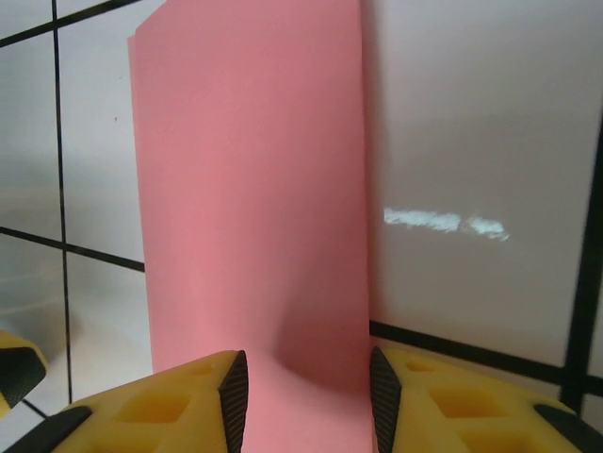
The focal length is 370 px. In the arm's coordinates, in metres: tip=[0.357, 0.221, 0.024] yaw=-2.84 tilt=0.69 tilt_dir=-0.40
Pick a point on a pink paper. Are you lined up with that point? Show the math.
Pink paper: pixel (248, 85)
Where the gripper would land if lowered straight down: (331, 352)
Error right in the image ≈ -0.024 m
Error up in the image ≈ 0.077 m
Image right, in the arm's axes = (cos(yaw), sin(yaw)) = (cos(-2.84), sin(-2.84)) = (-0.955, -0.297)
Image up, in the arm's axes = (-sin(yaw), cos(yaw)) = (0.297, -0.955)
Move = error right * image right + error up * image up = -0.024 * (-0.955, -0.297) + 0.077 * (0.297, -0.955) = (0.046, -0.066) m
Target = tip + move = (0.357, 0.221) + (0.046, -0.066) = (0.403, 0.155) m
Distance to move = sqrt(0.046^2 + (-0.066)^2) = 0.080 m
Lined up (within 0.02 m)? 0.080 >= 0.02, so no
